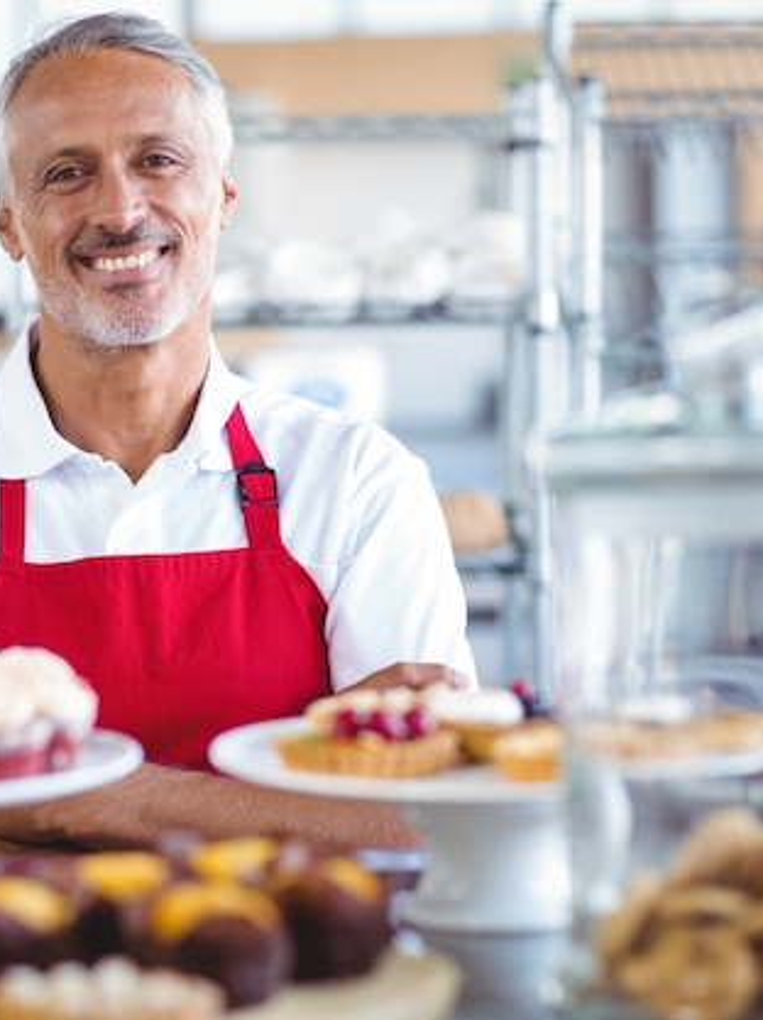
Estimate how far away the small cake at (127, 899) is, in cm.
102.9
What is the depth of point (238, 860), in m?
1.085
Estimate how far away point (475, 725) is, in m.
1.303
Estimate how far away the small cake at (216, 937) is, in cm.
98.3
